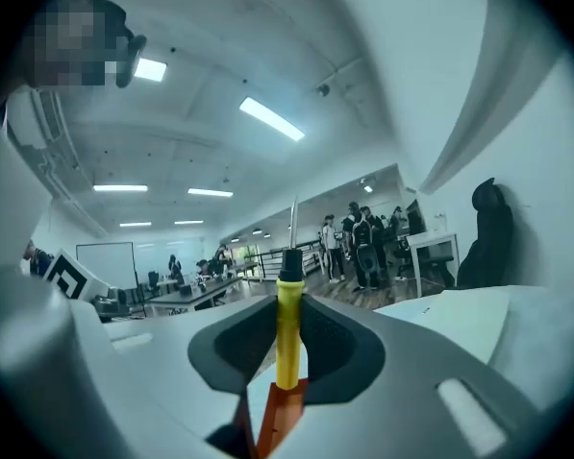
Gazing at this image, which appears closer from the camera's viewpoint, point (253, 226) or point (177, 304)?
point (177, 304)

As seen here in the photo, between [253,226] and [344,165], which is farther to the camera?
[253,226]

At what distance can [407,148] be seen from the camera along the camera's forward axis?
164.4cm

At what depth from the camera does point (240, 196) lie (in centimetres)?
495.9

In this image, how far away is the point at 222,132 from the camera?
2368mm

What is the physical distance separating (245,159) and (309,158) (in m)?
1.607

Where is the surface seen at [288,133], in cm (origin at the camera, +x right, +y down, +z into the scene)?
(2.2, -156.7, 212.6)

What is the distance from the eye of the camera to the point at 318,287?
3.050 metres

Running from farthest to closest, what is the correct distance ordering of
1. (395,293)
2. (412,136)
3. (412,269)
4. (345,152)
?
(345,152) → (412,269) → (395,293) → (412,136)

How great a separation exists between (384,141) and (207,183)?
15.670 ft

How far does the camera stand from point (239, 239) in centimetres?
512.7

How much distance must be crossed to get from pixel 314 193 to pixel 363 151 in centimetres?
151.0

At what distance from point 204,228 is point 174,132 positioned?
12.518 ft

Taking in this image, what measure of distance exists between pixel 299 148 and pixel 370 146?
1.605m

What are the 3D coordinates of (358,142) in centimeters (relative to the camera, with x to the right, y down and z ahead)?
(155.5, -191.9, 271.0)

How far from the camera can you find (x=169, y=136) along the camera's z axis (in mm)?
2020

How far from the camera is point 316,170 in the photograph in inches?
136.08

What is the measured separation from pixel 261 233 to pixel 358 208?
3597mm

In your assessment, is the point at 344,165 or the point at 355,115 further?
the point at 344,165

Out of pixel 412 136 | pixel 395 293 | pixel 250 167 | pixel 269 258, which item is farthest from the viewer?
pixel 269 258

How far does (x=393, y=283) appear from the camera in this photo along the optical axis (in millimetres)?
2020

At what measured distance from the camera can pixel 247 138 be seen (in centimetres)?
267.4

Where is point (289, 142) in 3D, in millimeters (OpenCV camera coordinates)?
(55, -1982, 3016)
